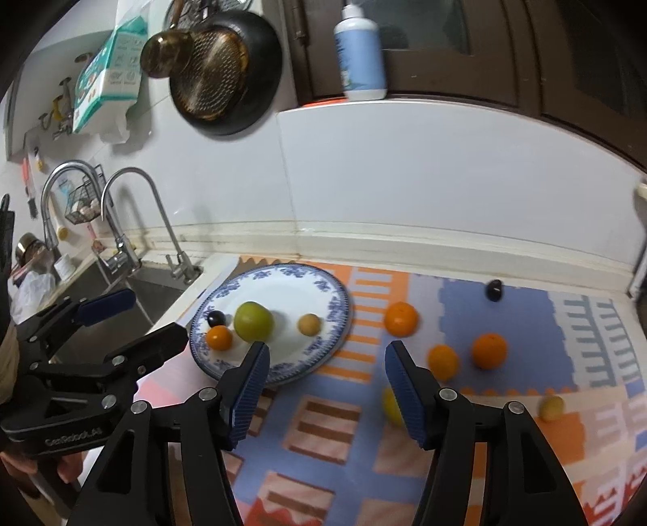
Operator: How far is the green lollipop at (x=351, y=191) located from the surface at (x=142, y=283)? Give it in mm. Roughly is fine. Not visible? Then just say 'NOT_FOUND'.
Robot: NOT_FOUND
Operator: From the camera, how far is the small tan fruit at (x=309, y=324)? Give it in mm. Roughly is fine. Not visible? Then just say 'NOT_FOUND'.
Robot: 277mm
Operator: Is it the case that the surface at (x=390, y=295) is closer to the camera than the surface at (x=247, y=331)? Return a boolean.
Robot: False
Operator: Find the distance between the dark plum at (x=493, y=289) and the camera. Give it in mm. Roughly is fine. Not visible? Then just say 'NOT_FOUND'.
Robot: 281mm
Operator: How far away from the viewer does the blue-and-white plate sit? Give it in mm. Roughly is fine. Not visible? Then just say 'NOT_FOUND'.
Robot: 327mm
Operator: Where in the image can you see the green apple? Not visible? Then just say 'NOT_FOUND'.
Robot: (x=254, y=321)
